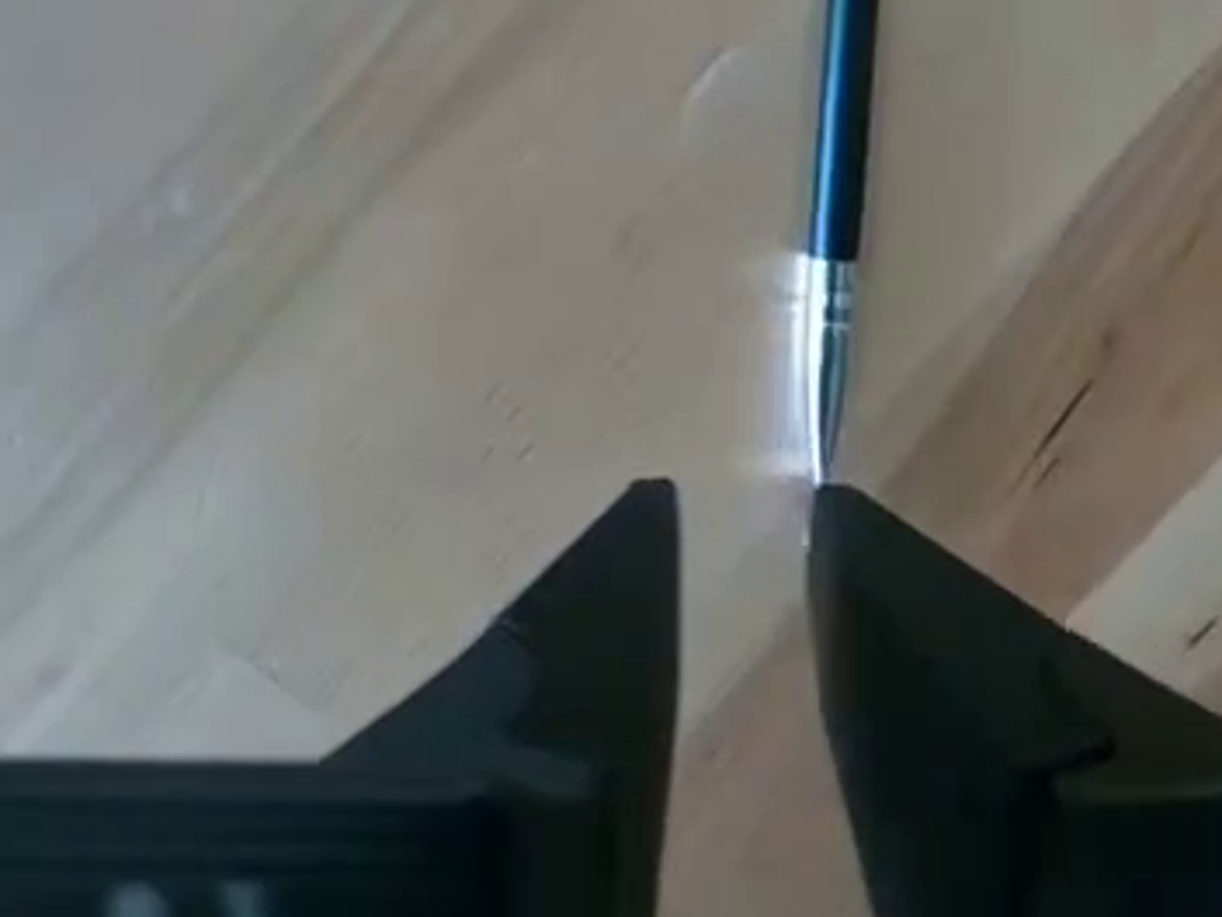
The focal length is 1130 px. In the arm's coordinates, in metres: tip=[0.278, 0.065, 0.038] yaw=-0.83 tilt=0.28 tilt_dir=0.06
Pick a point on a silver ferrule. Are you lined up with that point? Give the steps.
Silver ferrule: pixel (827, 317)
Going straight down, the gripper lands at: (693, 464)
Gap right in the picture: about 0.017 m
Gap up in the picture: about 0.018 m
Picture right, in the arm's axes = (cos(yaw), sin(yaw)) = (cos(-0.83), sin(-0.83)) = (0.675, -0.738)
Picture up, in the arm's axes = (-sin(yaw), cos(yaw)) = (0.738, 0.675)
Move = gap right * picture right + gap up * picture up = 0.017 * (0.675, -0.738) + 0.018 * (0.738, 0.675) = (0.025, 0.000) m
Goal = tip + move = (0.278, 0.065) + (0.025, 0.000) = (0.303, 0.065) m
Length of the move = sqrt(0.025^2 + 0.000^2) = 0.025 m
Lined up (within 0.02 m)? 0.025 >= 0.02, so no
